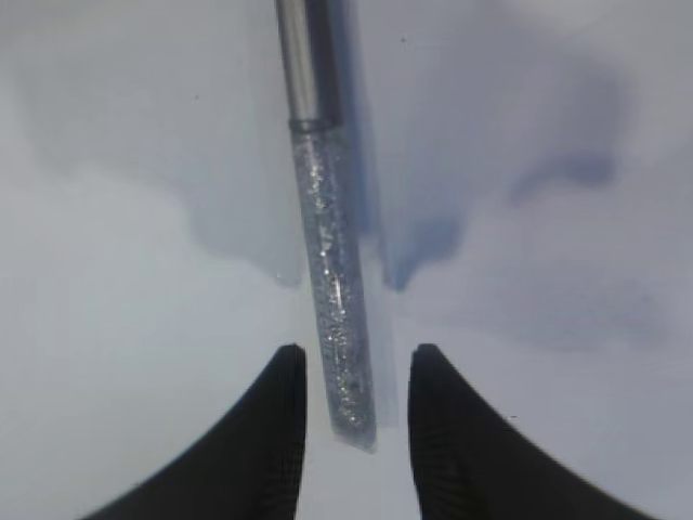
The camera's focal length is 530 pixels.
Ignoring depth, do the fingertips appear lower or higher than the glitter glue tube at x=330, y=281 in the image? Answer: lower
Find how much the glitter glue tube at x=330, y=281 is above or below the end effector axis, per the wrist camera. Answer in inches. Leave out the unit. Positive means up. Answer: +0.5
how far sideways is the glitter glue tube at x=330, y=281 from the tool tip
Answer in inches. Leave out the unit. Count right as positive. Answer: -0.3
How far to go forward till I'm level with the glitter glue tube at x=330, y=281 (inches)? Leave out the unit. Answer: 1.1
